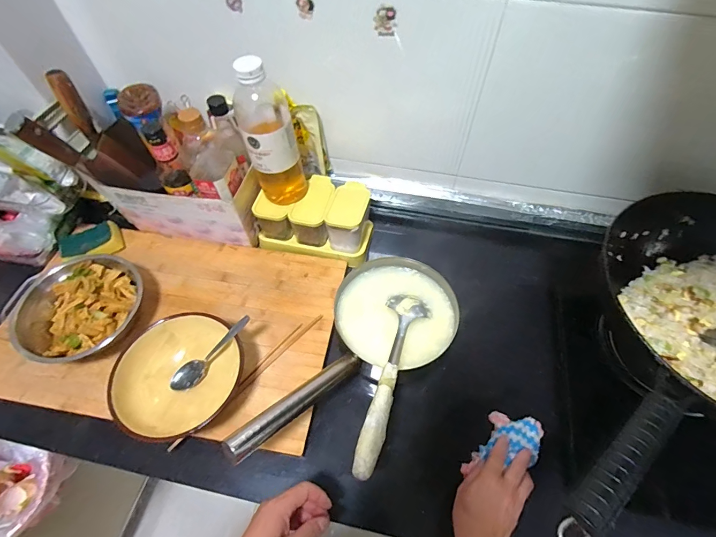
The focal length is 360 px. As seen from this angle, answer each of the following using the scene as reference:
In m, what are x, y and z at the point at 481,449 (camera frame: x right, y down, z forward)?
(0.176, 0.259, 0.512)

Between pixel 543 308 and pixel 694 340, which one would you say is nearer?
pixel 694 340

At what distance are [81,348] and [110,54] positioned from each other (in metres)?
0.485

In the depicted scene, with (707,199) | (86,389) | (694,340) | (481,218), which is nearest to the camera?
(694,340)

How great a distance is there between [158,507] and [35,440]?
0.719 meters

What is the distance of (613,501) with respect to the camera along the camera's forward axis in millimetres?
288

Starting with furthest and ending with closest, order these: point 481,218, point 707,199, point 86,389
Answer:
point 481,218 > point 86,389 > point 707,199

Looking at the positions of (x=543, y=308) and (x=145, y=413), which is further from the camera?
(x=543, y=308)

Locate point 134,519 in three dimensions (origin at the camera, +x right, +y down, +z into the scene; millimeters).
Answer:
(-662, 741, 1075)

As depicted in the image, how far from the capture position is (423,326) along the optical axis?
58.0cm

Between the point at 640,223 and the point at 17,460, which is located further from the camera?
the point at 17,460

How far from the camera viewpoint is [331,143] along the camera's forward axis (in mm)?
743

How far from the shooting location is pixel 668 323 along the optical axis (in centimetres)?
45.6

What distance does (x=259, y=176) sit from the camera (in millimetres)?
634

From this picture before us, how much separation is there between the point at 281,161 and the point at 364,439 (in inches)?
16.73

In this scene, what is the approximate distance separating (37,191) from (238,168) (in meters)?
0.341

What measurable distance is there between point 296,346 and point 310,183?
0.988ft

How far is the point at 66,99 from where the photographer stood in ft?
1.793

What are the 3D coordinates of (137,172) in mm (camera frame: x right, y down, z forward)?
(-422, -184, 705)

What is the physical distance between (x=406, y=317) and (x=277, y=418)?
24.0cm

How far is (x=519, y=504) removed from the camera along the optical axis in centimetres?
44.9

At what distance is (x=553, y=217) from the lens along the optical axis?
0.704 meters

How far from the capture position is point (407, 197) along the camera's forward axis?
29.13 inches
